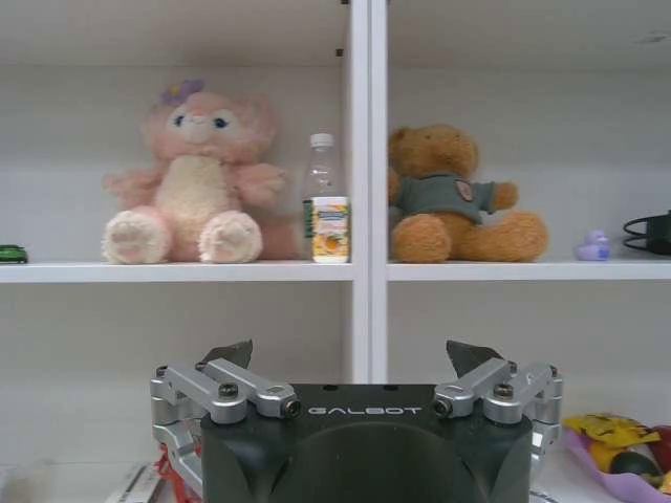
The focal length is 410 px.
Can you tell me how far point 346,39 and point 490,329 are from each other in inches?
20.29

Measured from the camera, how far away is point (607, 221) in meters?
0.714

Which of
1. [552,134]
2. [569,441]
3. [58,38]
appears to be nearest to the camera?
[58,38]

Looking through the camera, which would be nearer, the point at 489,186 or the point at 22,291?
the point at 489,186

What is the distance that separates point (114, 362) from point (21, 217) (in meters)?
0.286

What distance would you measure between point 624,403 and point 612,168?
0.416 meters

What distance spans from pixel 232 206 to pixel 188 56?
273 millimetres

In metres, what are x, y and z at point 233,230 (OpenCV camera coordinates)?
(-0.112, -0.029, 0.474)

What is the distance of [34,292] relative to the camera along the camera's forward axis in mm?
680

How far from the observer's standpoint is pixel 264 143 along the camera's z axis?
0.615 m

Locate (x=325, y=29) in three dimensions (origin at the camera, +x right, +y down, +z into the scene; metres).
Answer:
(-0.007, -0.317, 0.573)

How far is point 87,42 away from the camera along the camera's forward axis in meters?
0.595

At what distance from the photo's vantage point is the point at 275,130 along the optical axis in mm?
635

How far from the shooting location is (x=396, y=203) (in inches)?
23.90

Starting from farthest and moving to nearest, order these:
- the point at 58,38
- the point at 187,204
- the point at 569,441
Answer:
the point at 569,441 → the point at 58,38 → the point at 187,204

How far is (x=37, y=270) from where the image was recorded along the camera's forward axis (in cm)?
44.8

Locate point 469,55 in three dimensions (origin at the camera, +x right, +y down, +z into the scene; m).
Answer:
(0.218, -0.316, 0.643)

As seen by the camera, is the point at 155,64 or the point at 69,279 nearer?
the point at 69,279

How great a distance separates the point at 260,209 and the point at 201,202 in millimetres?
113

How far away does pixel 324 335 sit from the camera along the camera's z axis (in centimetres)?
69.9

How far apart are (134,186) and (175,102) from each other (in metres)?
0.138

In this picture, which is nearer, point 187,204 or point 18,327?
point 187,204

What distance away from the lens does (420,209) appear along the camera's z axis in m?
0.577
